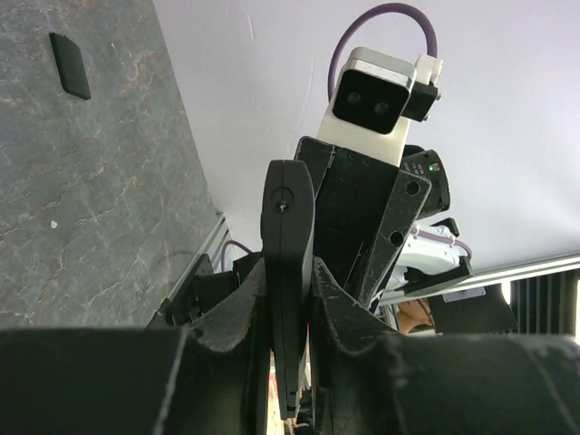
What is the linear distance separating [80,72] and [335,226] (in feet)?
1.067

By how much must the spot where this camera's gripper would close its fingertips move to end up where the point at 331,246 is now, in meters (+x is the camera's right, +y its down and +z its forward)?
(0.026, -0.001, 0.085)

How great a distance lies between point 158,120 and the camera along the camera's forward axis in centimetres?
56.2

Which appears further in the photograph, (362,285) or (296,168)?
(362,285)

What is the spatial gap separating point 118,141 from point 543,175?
33.72 inches

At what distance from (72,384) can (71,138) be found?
379mm

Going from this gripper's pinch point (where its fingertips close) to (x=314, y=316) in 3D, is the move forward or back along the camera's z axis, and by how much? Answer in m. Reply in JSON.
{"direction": "back", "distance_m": 0.051}

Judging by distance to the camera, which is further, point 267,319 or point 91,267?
point 91,267

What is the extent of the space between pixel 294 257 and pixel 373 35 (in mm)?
738

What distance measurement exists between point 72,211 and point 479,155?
2.549ft

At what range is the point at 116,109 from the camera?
43.7 centimetres

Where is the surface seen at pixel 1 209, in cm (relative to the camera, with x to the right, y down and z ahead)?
(-20.8, -0.6, 24.8)

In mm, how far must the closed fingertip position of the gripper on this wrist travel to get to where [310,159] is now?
87

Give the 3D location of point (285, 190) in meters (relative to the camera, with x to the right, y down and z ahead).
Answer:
(-0.003, -0.007, 0.094)

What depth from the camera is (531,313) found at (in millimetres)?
2673

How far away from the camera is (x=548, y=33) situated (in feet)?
2.270

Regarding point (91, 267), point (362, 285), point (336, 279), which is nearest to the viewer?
point (362, 285)

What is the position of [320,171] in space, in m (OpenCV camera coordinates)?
(0.015, -0.028, 0.216)

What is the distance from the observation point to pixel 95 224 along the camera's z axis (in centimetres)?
35.0

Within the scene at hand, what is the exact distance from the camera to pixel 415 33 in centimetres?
70.2

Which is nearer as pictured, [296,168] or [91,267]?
[296,168]

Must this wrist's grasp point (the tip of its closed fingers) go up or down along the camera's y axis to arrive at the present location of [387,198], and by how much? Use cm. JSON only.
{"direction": "up", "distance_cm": 3.2}

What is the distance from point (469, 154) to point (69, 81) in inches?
29.43

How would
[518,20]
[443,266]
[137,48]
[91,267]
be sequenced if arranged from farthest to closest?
[518,20], [137,48], [443,266], [91,267]

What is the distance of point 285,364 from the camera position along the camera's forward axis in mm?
118

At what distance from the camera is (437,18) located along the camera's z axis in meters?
0.688

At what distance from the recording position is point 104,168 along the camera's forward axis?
1.266 ft
